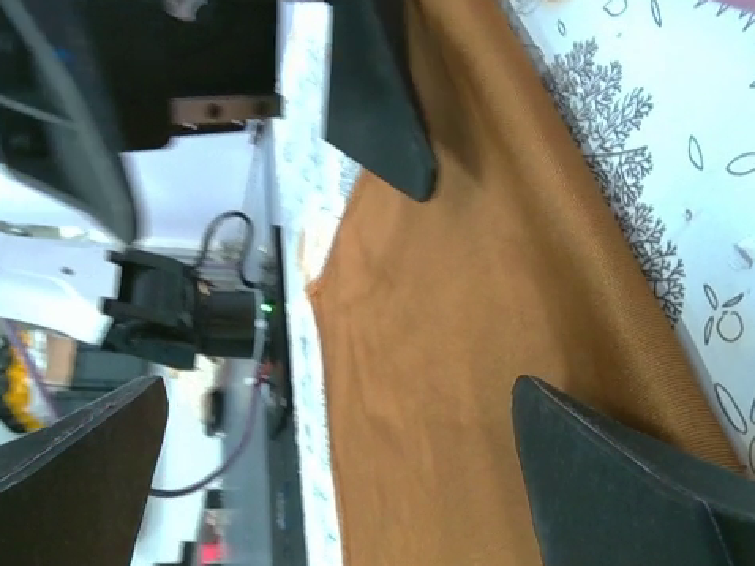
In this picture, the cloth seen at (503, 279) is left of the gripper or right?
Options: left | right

right

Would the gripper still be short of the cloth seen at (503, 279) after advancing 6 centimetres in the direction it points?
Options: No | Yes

No

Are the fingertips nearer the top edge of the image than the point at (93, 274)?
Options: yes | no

no

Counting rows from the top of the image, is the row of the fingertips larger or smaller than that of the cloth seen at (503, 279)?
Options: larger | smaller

larger

